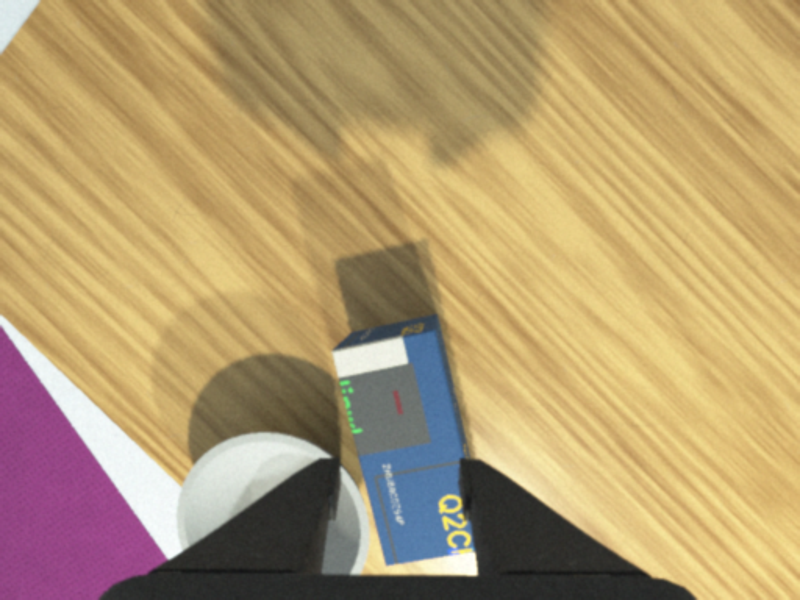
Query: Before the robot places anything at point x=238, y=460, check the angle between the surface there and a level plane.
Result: About 57 degrees
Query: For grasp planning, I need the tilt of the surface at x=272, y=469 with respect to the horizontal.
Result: About 1 degree
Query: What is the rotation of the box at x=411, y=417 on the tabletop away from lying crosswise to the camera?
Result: About 77 degrees
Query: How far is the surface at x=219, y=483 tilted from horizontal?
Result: About 58 degrees
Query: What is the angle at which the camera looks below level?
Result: About 81 degrees
